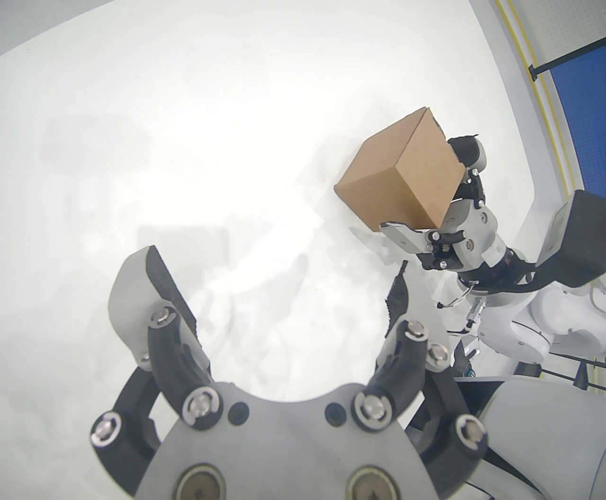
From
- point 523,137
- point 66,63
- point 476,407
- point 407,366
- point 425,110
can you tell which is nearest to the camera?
point 407,366

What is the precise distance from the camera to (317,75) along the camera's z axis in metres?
0.239

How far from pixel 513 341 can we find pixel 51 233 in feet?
1.484

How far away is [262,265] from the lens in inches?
8.65

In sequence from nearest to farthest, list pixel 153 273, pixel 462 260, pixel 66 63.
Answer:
1. pixel 153 273
2. pixel 66 63
3. pixel 462 260

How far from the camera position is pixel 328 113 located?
0.810 ft

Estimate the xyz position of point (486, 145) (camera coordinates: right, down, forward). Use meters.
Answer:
(0.370, -0.204, 0.401)

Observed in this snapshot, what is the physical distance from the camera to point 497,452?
1.166 feet

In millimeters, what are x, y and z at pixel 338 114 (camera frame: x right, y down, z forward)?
(55, -159, 253)

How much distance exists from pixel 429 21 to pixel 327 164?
1.078 ft

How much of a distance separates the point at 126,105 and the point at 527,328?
17.56 inches

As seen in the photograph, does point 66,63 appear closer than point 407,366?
No

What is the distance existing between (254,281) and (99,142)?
0.539ft

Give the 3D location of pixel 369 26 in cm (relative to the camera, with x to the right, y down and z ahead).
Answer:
(10.3, -29.0, 26.9)

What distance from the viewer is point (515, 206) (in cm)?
45.9

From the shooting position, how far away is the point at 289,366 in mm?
237

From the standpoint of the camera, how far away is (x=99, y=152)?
160 mm

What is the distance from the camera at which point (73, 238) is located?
15.5 cm

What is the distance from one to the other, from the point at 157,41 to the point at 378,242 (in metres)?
0.295

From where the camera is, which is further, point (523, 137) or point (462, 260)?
point (523, 137)

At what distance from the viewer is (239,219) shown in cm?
20.8

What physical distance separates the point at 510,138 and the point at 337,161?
0.479 metres
